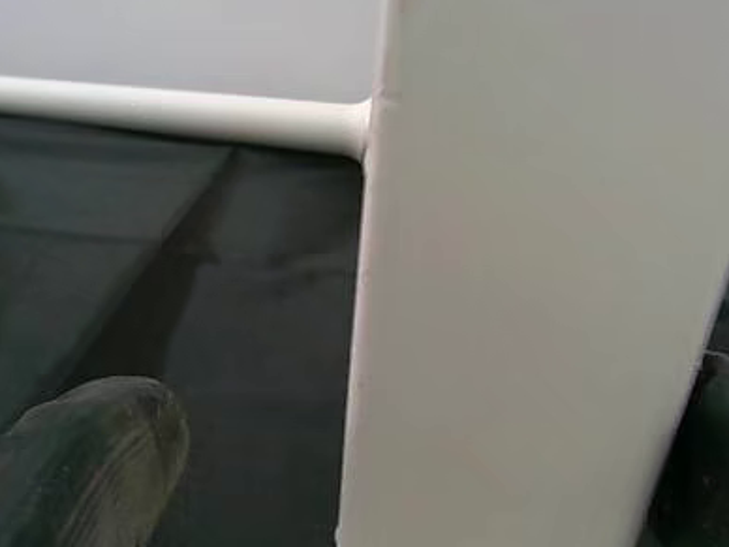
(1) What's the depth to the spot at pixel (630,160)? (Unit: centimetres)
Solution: Somewhere near 6.9 cm.
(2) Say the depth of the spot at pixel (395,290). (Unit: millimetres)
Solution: About 73 mm from the camera.
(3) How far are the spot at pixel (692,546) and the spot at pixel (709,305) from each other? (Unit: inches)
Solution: About 1.0 in.
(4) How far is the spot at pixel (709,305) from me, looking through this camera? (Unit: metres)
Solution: Roughly 0.073 m from the viewpoint.
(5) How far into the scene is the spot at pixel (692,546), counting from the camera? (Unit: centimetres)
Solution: Roughly 7.9 cm from the viewpoint.
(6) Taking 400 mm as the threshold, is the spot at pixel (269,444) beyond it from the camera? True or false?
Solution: False
